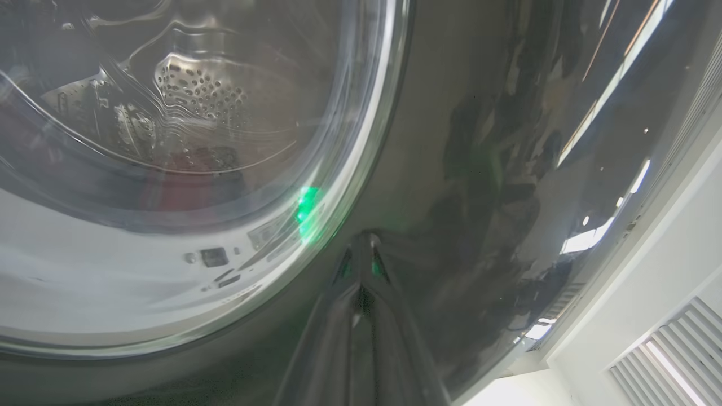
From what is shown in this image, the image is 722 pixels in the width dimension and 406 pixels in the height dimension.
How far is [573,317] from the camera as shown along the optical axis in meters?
1.86

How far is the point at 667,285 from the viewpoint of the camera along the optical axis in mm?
1390

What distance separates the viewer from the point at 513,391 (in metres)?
1.86

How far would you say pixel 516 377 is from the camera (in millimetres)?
1939

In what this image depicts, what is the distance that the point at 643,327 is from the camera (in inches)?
58.77

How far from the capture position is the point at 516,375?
76.58 inches

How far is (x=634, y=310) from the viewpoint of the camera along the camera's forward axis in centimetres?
154.4
